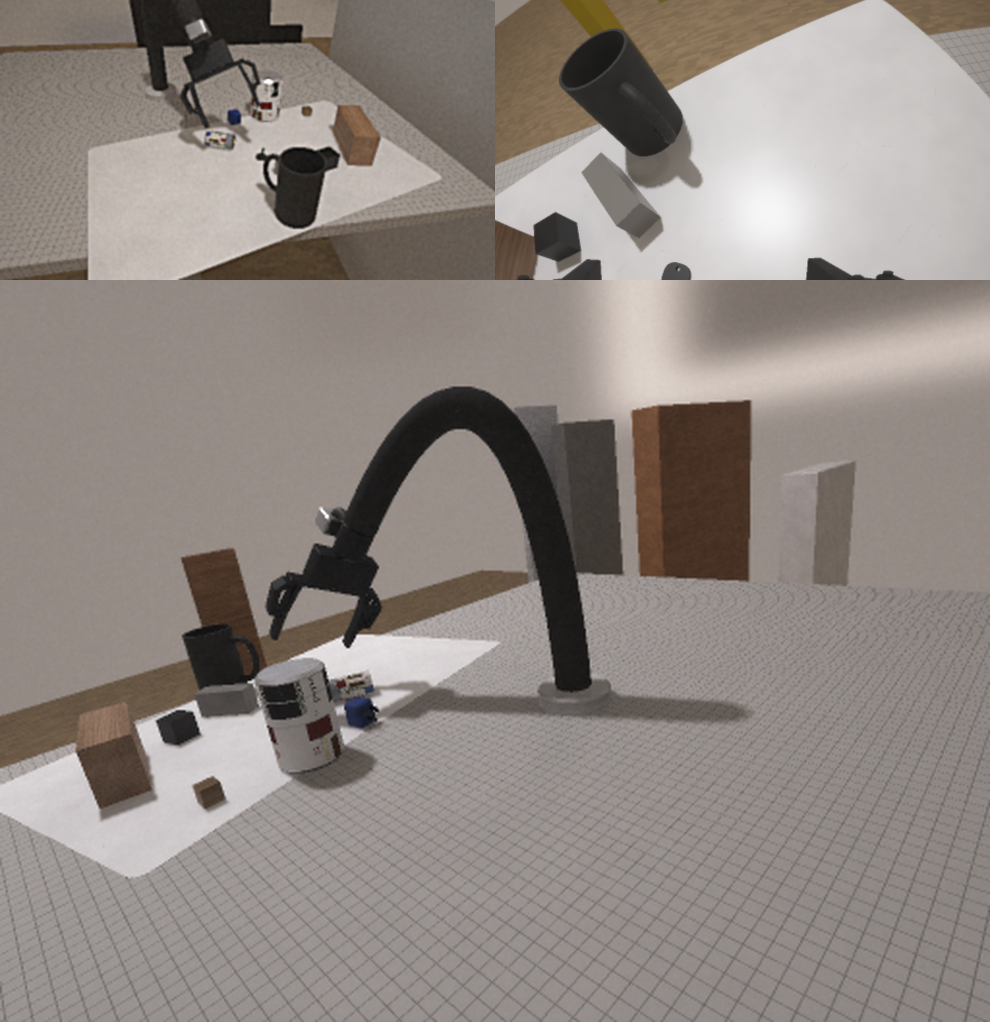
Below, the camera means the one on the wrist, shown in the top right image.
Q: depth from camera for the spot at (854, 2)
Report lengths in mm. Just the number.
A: 1748
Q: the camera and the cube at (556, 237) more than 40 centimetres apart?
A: No
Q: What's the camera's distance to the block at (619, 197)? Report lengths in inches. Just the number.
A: 9.4
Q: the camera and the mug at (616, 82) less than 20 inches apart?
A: Yes
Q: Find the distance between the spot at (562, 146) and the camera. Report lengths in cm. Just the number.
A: 34.6
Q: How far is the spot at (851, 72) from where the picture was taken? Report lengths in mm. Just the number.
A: 293
